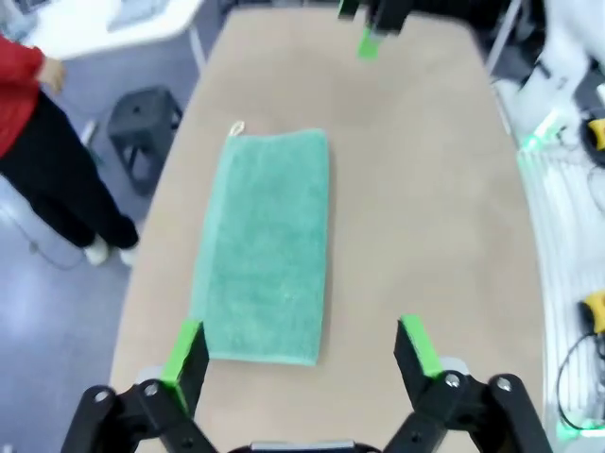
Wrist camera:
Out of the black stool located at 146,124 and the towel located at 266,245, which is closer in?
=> towel
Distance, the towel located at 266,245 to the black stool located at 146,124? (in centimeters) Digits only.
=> 104.3
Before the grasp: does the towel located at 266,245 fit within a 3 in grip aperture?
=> No.
